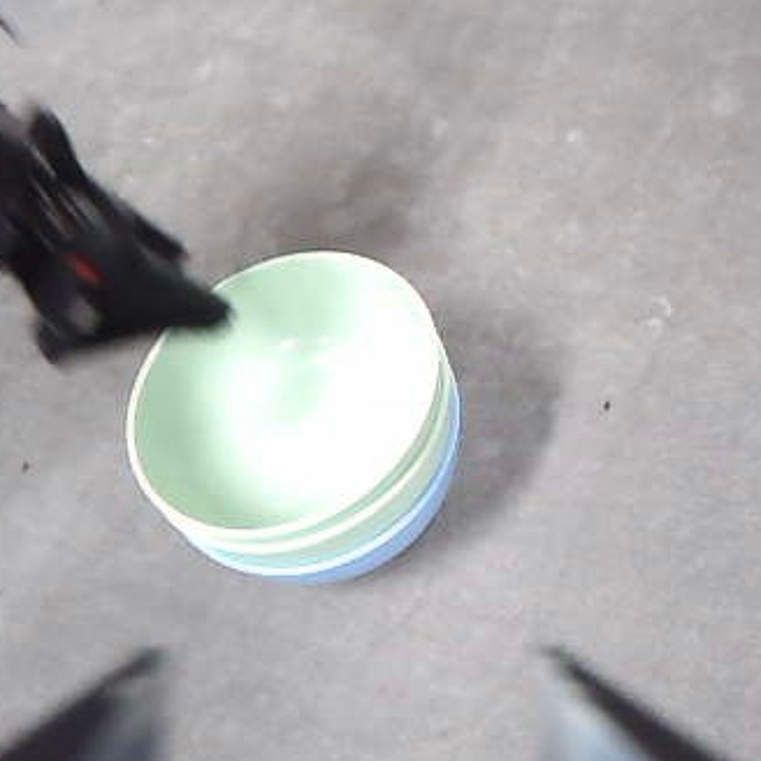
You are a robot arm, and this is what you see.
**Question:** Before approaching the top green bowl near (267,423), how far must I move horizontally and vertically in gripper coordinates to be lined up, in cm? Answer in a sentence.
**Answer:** Aligning the claw with the top green bowl near (267,423) in the tool frame takes 3.9 centimetres left and 8.0 centimetres down.

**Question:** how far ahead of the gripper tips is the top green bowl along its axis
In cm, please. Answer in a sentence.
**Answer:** Only counting the approach direction, the top green bowl is forward of the fingertip plane by 34.1 centimetres.

